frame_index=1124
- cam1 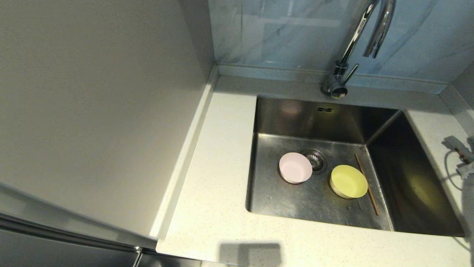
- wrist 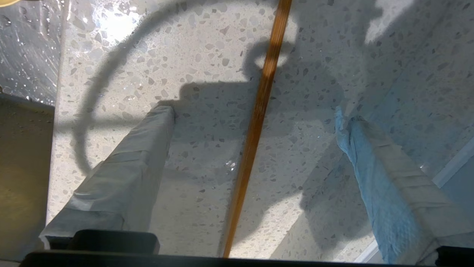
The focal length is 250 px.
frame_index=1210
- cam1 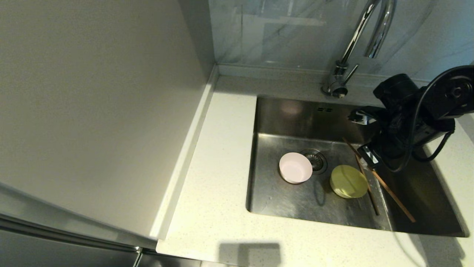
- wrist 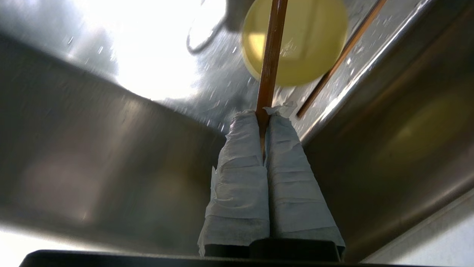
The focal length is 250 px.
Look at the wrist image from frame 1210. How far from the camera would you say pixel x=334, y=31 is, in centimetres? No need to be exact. The depth is 28 centimetres.
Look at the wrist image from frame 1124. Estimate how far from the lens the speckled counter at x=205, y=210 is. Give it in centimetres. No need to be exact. Maybe 16 centimetres.
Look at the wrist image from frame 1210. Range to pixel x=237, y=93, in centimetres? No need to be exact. Roughly 35 centimetres.
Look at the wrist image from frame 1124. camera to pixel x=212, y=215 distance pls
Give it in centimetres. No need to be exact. Close to 17 centimetres.
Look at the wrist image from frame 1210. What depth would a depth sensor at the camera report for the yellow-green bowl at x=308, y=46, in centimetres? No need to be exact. The camera is 30 centimetres from the yellow-green bowl at x=308, y=46.
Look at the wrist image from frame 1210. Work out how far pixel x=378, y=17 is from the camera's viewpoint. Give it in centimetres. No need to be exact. Roughly 31 centimetres.
